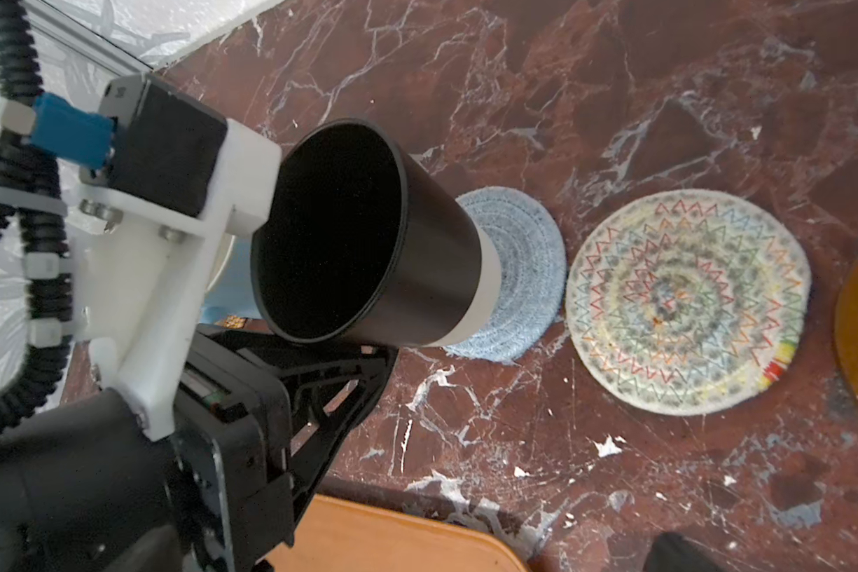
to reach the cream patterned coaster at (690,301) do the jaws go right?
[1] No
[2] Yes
2
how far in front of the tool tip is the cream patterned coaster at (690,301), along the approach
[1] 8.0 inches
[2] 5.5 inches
2
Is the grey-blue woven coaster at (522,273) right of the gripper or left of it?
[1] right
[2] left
1
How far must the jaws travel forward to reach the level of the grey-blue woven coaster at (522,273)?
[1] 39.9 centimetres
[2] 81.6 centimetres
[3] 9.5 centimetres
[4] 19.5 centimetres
4
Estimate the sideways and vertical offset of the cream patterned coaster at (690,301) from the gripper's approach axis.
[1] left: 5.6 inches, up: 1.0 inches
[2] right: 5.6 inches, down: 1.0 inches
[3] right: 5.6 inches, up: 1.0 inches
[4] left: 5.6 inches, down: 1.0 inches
2
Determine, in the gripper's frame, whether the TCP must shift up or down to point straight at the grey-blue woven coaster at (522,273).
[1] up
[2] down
2
